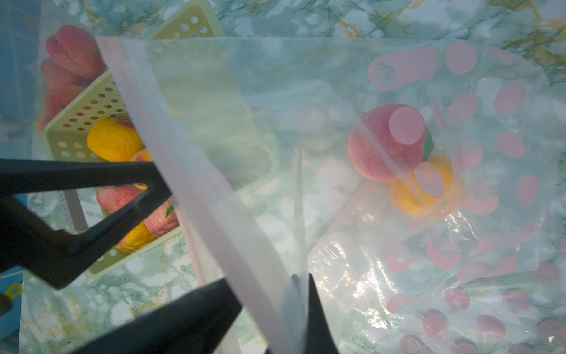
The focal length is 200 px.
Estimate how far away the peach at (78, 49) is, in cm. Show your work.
Physical size ≈ 6.1 cm
Edges: (67, 70), (88, 32)
Size in the image = √((88 − 67)² + (70 − 32)²) = 43 px
Depth = focal length × physical size ÷ size in the image = 200 × 6.1 ÷ 43 = 28.4 cm
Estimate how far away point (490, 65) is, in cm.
23.2
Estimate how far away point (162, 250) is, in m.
0.319
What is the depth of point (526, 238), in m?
0.216
